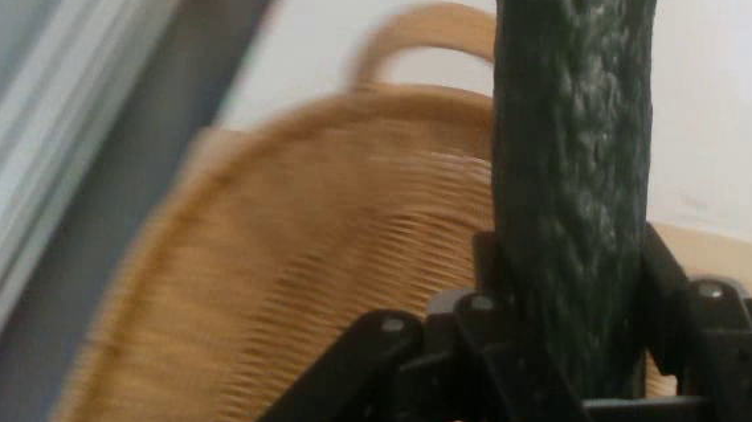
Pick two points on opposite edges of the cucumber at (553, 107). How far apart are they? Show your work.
Real size ≈ 3.0 cm
Opposite edges: (494, 104), (650, 112)
Size in pixels = √((650 - 494)² + (112 - 104)²) = 156 px
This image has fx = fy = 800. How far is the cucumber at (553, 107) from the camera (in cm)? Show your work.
Distance = focal length · real size / size in pixels = 800 · 3.0 / 156 = 15.4 cm
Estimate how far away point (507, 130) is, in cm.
15.6
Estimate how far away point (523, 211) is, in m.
0.154
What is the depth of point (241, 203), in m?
0.434
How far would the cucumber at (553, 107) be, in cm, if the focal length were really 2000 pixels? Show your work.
Distance = focal length · real size / size in pixels = 2000 · 3.0 / 156 = 38.5 cm
